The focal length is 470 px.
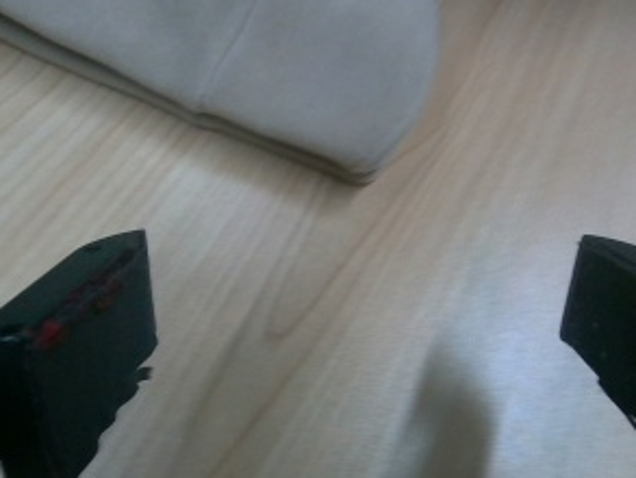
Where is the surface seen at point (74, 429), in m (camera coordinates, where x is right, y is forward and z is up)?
(-0.035, 0.066, -0.027)

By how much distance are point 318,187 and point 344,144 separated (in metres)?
0.016

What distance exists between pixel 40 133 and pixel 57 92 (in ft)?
0.059

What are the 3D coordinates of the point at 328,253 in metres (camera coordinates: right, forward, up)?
(0.003, 0.134, -0.004)

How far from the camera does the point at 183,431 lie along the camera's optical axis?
0.362 feet

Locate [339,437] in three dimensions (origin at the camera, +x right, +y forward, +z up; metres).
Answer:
(0.005, 0.111, -0.047)

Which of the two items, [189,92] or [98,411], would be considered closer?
[98,411]

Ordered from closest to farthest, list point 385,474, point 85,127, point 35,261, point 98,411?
point 98,411 → point 385,474 → point 35,261 → point 85,127

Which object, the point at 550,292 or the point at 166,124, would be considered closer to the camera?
the point at 550,292

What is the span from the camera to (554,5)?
0.191 metres

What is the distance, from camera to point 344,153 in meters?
0.146

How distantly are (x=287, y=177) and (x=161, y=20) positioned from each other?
0.065 meters

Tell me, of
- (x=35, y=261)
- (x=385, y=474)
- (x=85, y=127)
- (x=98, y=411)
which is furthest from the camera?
(x=85, y=127)

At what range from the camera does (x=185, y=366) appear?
0.386 feet

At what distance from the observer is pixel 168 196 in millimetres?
141

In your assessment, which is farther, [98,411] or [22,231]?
[22,231]

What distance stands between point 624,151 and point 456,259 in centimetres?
7.5

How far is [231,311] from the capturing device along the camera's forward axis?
125 millimetres

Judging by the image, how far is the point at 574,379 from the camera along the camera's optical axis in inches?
4.74

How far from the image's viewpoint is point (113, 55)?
0.505 feet

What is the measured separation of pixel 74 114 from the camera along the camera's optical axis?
0.505 feet

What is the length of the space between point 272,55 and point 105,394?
0.368 feet
